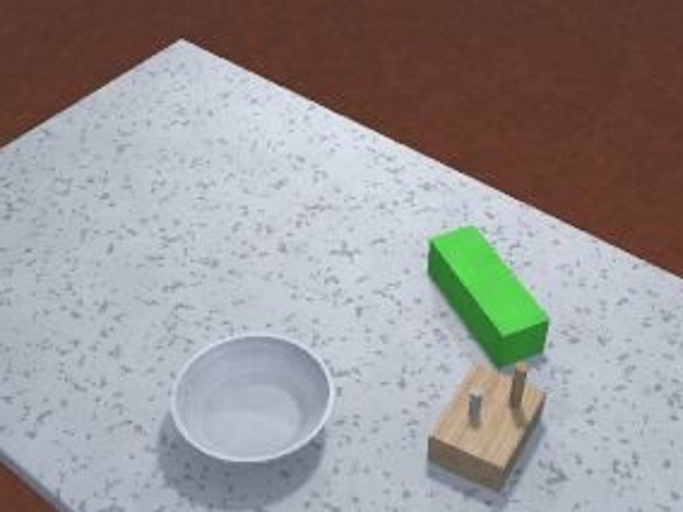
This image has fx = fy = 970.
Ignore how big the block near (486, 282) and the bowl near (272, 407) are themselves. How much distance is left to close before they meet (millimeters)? 154 mm
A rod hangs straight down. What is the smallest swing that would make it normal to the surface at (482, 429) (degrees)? 1°
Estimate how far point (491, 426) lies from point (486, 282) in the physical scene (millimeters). 160 mm
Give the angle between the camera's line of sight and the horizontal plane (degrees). 44°
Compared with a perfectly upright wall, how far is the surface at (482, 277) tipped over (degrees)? 90°
